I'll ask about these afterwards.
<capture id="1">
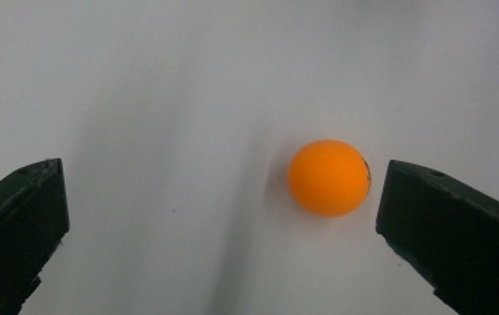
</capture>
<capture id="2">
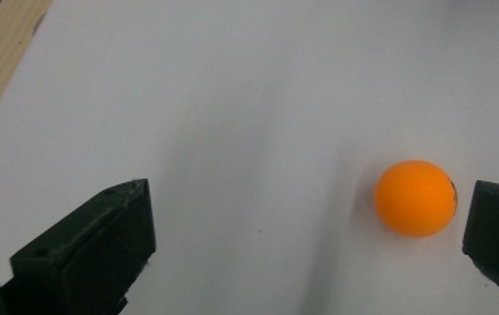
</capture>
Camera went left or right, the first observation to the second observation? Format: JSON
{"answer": "left"}
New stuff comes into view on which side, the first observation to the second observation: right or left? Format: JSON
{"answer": "left"}
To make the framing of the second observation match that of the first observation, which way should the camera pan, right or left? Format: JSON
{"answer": "right"}
